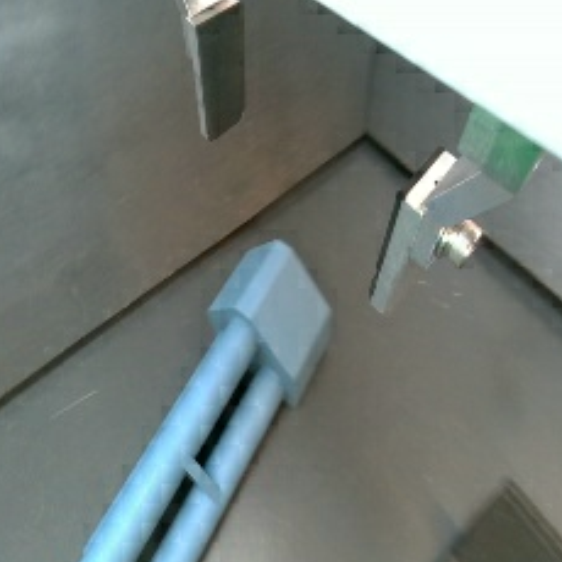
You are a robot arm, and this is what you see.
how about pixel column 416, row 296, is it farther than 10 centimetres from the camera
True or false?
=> True.
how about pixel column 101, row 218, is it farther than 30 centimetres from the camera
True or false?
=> False.
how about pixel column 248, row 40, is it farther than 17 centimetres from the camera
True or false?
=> True.
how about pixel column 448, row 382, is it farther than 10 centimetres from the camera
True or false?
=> True.
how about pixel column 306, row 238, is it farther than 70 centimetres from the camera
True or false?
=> False.
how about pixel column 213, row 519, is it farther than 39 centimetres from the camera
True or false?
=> False.
